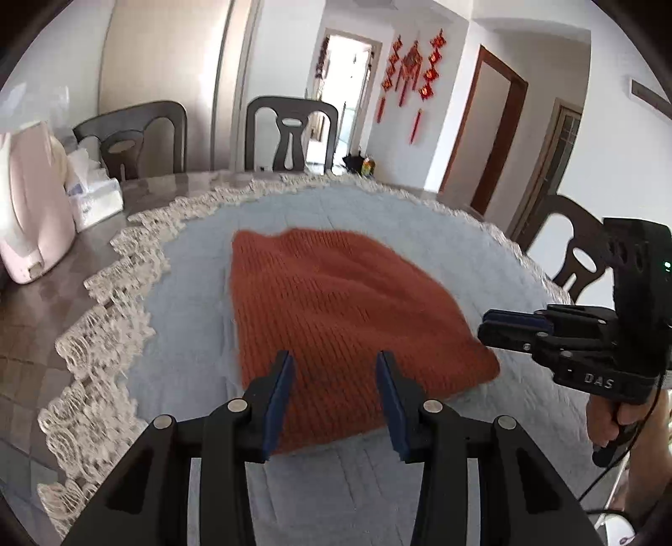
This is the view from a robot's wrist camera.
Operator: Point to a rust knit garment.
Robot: (336, 319)
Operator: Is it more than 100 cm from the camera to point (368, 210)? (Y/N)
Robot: N
